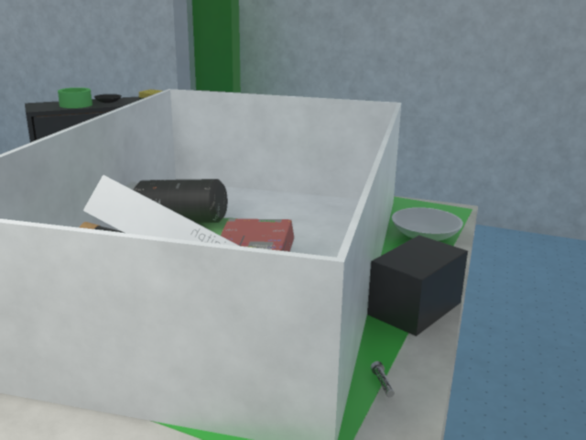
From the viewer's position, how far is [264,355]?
1.505ft

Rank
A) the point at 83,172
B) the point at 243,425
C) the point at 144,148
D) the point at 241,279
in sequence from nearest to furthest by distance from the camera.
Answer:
1. the point at 241,279
2. the point at 243,425
3. the point at 83,172
4. the point at 144,148

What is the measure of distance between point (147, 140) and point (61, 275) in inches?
20.68

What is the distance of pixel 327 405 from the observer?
46.2cm

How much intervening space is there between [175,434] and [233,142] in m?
0.626

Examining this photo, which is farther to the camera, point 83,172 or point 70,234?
point 83,172

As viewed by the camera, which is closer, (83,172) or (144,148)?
(83,172)

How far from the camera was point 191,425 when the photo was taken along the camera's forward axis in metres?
0.502

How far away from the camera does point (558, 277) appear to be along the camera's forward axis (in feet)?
8.630

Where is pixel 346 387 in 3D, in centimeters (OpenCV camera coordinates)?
(4.7, 14.7, 52.6)

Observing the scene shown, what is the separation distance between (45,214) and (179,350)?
0.344m

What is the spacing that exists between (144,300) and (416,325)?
30.1cm

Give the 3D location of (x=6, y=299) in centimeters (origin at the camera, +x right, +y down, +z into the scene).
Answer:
(-23.8, 6.6, 49.9)

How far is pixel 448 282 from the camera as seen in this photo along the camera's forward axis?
66.2cm

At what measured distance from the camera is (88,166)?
0.807 meters

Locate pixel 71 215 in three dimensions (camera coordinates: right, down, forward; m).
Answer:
(-0.288, -0.005, 0.780)

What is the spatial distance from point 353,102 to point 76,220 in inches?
18.27

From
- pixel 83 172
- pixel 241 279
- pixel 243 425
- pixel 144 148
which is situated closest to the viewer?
pixel 241 279

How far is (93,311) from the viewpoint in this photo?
18.97 inches

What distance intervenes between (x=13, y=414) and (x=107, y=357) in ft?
0.346

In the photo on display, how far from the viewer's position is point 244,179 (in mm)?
1062

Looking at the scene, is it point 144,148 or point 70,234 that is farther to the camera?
point 144,148

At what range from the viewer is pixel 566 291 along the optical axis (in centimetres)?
251.4
